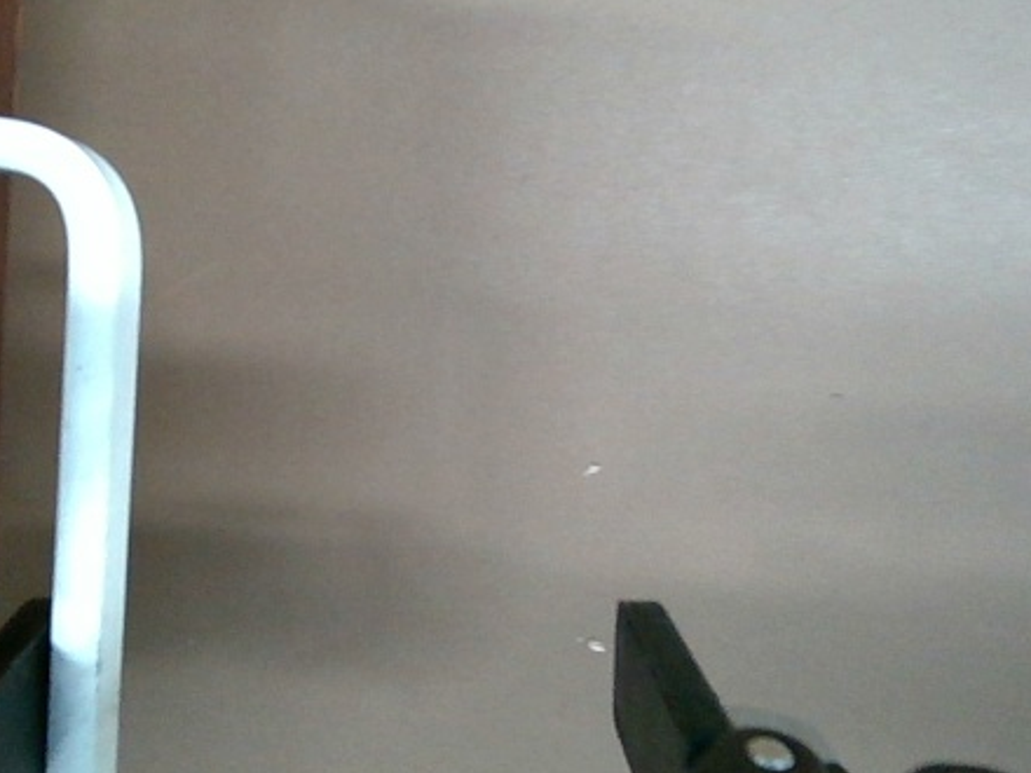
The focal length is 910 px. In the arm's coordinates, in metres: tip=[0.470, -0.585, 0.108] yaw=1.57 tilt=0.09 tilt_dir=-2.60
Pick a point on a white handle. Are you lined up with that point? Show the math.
White handle: pixel (104, 242)
Spot straight below the gripper: (391, 502)
Error right in the image ≈ -0.029 m
Error up in the image ≈ 0.072 m
Image right, in the arm's axes = (cos(yaw), sin(yaw)) = (cos(1.57), sin(1.57)) = (0.001, 1.000)
Image up, in the arm's axes = (-sin(yaw), cos(yaw)) = (-1.000, 0.001)
Move = error right × image right + error up × image up = -0.029 × (0.001, 1.000) + 0.072 × (-1.000, 0.001) = (-0.072, -0.029) m
Goal = tip + move = (0.470, -0.585) + (-0.072, -0.029) = (0.398, -0.614) m
Distance to move = √((-0.072)² + (-0.029)²) = 0.078 m
Lined up (within 0.02 m)? 0.078 ≥ 0.02, so no
